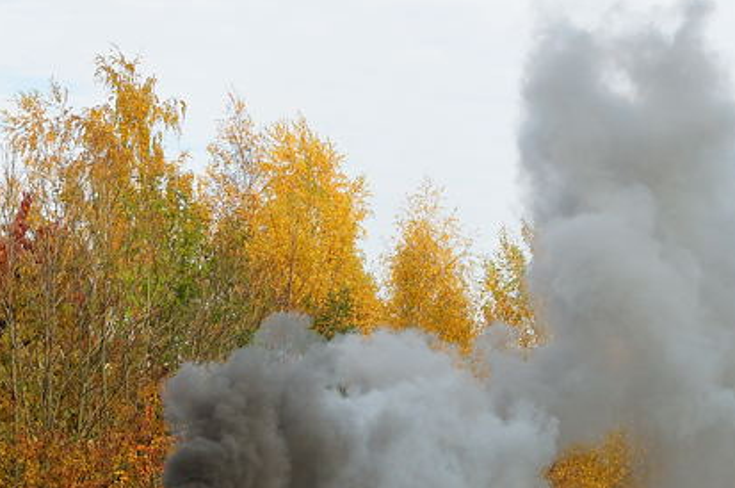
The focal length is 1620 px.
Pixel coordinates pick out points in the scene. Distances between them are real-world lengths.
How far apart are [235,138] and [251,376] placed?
19.0 meters

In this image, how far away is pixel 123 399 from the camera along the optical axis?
87.3 ft

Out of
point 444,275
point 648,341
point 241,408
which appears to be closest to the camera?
point 241,408

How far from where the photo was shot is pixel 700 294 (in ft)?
85.0

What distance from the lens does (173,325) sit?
2834cm

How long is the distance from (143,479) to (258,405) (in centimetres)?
612

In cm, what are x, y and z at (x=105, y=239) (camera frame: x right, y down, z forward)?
(-425, -6, 2631)

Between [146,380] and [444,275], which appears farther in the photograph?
[444,275]

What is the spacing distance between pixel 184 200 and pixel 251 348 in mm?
11872

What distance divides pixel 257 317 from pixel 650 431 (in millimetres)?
8497

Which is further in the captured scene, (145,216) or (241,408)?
(145,216)

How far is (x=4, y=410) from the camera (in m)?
27.0

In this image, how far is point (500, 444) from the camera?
2172cm

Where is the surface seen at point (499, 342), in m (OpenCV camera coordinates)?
(2.80, 2.11, 34.35)

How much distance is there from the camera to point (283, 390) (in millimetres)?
18111

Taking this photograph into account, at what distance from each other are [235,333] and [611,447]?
31.8ft

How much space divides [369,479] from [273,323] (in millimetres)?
3527

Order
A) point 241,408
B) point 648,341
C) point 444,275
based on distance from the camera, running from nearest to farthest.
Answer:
point 241,408 < point 648,341 < point 444,275

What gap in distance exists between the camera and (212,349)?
2935 cm

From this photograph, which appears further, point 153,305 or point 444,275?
point 444,275

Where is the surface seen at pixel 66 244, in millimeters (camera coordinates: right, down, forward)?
(-4885, 22, 26299)

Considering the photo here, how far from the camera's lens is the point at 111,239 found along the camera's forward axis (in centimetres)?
2645

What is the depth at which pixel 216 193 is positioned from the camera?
116 ft
